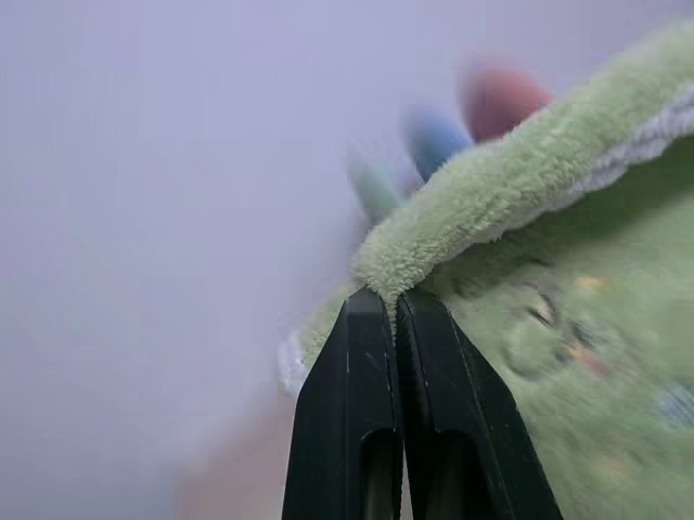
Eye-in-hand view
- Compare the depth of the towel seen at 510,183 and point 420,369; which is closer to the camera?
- Point 420,369.
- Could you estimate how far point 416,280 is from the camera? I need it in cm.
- 9.5 cm.
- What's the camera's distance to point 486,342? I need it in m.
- 0.104 m.
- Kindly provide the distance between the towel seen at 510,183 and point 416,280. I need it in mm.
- 29 mm.
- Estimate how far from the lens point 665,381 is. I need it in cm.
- 8.9 cm.
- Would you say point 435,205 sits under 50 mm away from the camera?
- Nope.
